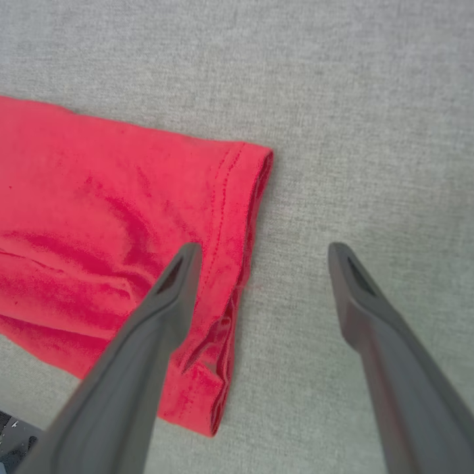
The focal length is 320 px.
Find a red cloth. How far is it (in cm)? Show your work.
Position in the image: (44, 201)
Edges: (14, 341), (60, 107)
Size in the image = √((60 - 14)² + (341 - 107)²) = 238 px
Actual size ≈ 13.4 cm
Distance from the camera = focal length × actual size / size in the image = 320 × 13.4 / 238 = 18.0 cm
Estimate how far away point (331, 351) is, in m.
0.142
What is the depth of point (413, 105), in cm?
13.4
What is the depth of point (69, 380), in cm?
18.4
